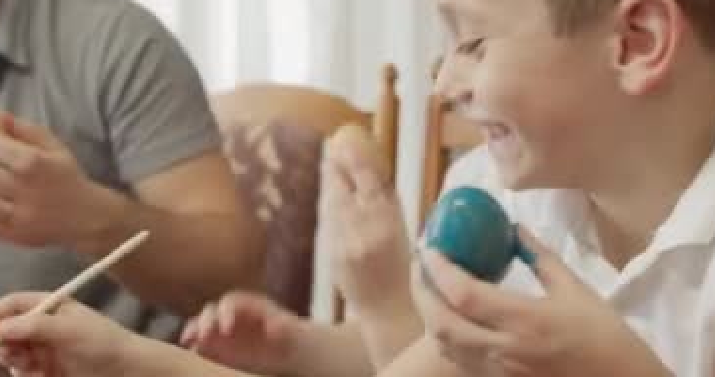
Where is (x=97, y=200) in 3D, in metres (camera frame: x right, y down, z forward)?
(-0.27, 0.01, 1.32)

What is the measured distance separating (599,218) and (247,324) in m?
0.28

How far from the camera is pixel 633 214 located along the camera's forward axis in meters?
0.91

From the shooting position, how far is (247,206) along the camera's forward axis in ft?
5.76

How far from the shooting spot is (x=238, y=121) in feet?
5.98

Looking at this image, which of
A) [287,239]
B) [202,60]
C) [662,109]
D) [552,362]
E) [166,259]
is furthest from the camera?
[202,60]

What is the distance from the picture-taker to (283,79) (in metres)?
2.65

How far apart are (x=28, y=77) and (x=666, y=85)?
982 millimetres

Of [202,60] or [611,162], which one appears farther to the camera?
[202,60]

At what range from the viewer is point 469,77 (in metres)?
0.83

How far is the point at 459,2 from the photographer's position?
83cm

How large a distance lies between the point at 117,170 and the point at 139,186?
0.21ft

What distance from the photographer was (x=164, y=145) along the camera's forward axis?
1.52m

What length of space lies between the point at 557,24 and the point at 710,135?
0.51 feet

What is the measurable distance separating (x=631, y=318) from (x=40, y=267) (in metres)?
0.87

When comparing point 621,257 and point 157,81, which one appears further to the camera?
point 157,81

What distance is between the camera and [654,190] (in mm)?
890

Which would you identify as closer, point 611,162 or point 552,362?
point 552,362

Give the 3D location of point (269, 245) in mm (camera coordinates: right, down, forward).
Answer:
(-122, 80, 1745)

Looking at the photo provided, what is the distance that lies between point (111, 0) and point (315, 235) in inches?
17.0

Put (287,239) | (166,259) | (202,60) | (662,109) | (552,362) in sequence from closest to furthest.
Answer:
(552,362) < (662,109) < (166,259) < (287,239) < (202,60)

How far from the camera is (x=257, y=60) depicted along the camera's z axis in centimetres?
264

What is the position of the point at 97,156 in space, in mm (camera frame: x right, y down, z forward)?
(-327, -40, 1577)
